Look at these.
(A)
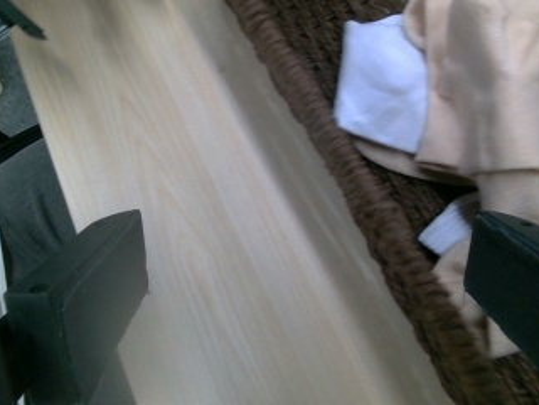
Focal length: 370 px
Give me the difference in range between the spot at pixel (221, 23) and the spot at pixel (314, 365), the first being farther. 6.2 centimetres
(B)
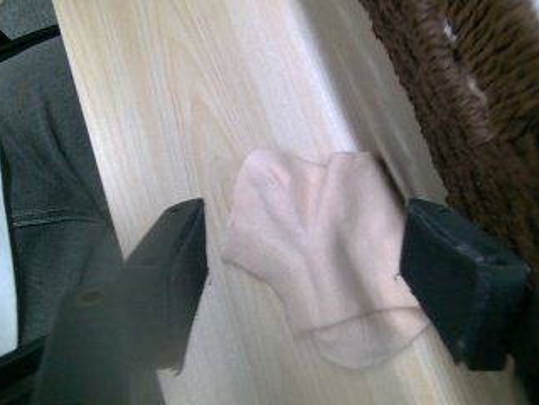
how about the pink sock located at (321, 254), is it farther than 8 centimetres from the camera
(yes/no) yes
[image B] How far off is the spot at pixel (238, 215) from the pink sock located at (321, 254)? 5.0 centimetres
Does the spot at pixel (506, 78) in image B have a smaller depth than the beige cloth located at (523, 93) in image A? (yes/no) yes
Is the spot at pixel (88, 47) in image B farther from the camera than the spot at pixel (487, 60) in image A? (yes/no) yes
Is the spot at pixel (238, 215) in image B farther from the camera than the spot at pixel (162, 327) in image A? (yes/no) no
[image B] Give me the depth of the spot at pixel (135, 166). 22.0 centimetres
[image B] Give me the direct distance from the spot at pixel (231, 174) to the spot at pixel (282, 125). 4.0 centimetres
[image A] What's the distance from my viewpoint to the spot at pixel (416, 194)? 21.9 centimetres
